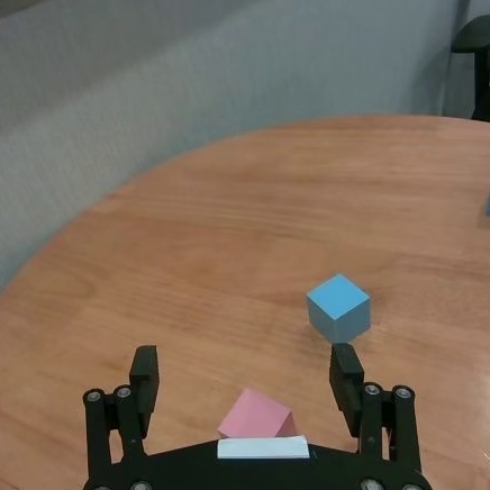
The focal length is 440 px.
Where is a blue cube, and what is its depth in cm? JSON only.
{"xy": [339, 308], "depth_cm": 28.4}
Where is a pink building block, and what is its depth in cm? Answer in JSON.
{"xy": [255, 417], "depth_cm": 24.1}
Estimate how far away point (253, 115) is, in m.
0.694
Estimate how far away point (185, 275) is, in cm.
38.8
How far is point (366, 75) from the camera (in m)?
0.927
